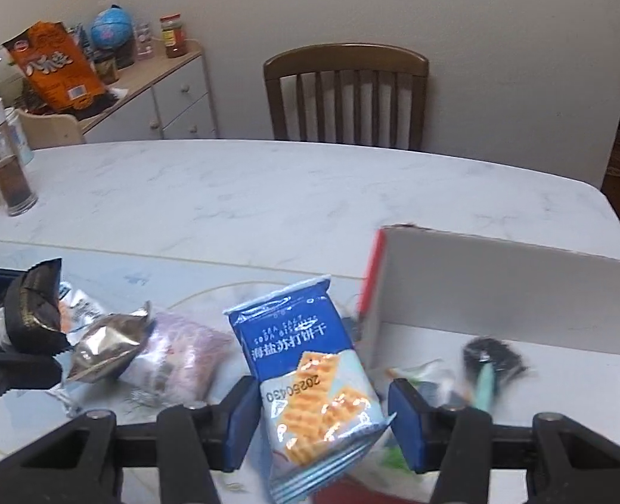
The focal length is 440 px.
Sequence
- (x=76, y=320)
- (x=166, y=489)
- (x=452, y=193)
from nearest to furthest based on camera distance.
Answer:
(x=166, y=489) < (x=76, y=320) < (x=452, y=193)

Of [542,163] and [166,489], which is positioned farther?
[542,163]

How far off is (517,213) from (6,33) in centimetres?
123.8

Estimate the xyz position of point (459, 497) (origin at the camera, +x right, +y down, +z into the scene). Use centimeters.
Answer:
(2.3, 3.7, 5.7)

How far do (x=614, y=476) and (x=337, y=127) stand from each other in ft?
4.241

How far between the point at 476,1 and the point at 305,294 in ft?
3.813

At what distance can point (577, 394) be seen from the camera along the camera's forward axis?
0.322 meters

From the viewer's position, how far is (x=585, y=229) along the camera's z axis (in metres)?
0.497

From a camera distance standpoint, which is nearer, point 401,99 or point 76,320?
point 76,320

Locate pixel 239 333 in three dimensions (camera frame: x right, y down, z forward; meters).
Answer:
(-0.026, 0.030, 0.162)

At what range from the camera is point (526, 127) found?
1.175 metres

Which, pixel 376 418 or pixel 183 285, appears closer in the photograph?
pixel 376 418

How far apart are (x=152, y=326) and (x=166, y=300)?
3.74 inches

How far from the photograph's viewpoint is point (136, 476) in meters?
0.302

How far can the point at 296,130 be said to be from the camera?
1.303 metres

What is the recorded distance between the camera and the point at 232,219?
56.3 centimetres

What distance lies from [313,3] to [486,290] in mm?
1068

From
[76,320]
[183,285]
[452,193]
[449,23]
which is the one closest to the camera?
[76,320]

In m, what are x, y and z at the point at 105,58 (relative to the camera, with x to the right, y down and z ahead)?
(-0.601, -0.577, 1.119)

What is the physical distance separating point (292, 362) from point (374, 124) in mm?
1203

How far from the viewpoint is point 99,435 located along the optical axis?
0.252 feet

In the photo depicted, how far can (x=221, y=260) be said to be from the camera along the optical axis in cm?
50.2

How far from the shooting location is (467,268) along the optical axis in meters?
0.345
